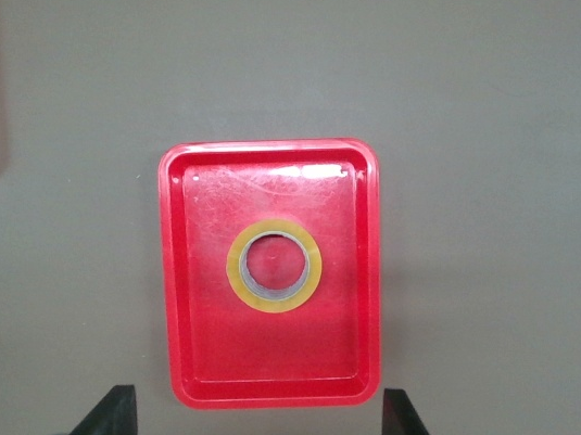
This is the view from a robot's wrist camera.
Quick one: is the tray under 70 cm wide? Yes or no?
Yes.
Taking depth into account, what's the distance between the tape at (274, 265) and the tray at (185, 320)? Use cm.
13.4 cm.
